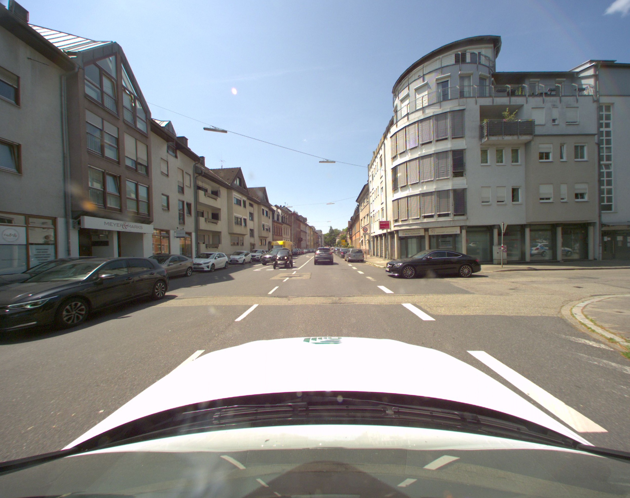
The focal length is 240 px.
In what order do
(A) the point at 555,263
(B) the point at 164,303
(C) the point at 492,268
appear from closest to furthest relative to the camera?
(B) the point at 164,303 → (C) the point at 492,268 → (A) the point at 555,263

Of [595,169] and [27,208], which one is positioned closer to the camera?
[27,208]

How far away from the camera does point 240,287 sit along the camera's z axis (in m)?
9.32

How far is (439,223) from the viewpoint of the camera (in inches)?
680

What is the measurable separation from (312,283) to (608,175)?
23510 mm

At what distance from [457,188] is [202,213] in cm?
2536

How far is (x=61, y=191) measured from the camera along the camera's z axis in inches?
446

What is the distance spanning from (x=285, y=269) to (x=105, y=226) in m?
10.6

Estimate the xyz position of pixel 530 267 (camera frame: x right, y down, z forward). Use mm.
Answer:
(13083, 1215, 14576)

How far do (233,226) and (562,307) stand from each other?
1220 inches

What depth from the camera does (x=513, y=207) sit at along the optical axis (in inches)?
662

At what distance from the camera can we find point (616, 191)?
17.1m

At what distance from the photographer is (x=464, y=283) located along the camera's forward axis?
9502mm

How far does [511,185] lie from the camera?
1680 cm

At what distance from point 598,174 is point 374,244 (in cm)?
2079

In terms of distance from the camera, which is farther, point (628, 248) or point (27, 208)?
point (628, 248)

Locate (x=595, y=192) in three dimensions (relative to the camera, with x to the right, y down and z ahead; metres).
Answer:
(19.51, -3.85, 16.64)

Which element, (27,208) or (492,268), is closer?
(27,208)

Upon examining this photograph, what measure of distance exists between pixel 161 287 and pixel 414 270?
33.7 feet

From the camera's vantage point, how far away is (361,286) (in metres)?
9.25

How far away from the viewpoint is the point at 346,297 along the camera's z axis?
7.37m

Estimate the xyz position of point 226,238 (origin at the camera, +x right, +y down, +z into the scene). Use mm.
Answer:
(-12004, -1195, 30389)

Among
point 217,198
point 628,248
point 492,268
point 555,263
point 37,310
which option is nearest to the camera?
point 37,310
